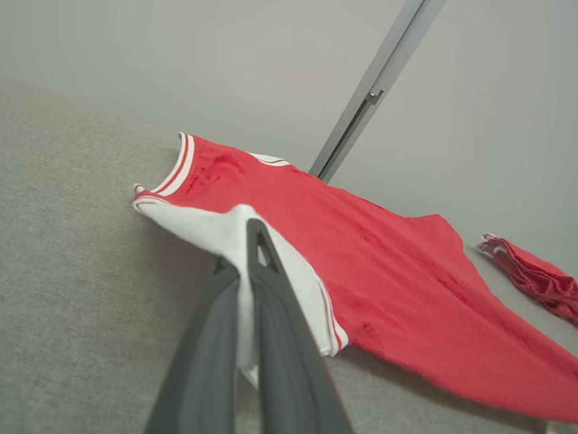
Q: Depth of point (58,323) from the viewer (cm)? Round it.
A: 15
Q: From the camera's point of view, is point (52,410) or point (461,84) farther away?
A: point (461,84)
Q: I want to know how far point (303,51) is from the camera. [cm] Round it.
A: 62
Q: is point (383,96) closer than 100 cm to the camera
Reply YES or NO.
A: YES.
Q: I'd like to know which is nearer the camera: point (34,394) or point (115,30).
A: point (34,394)
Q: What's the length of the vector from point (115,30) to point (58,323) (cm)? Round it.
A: 66
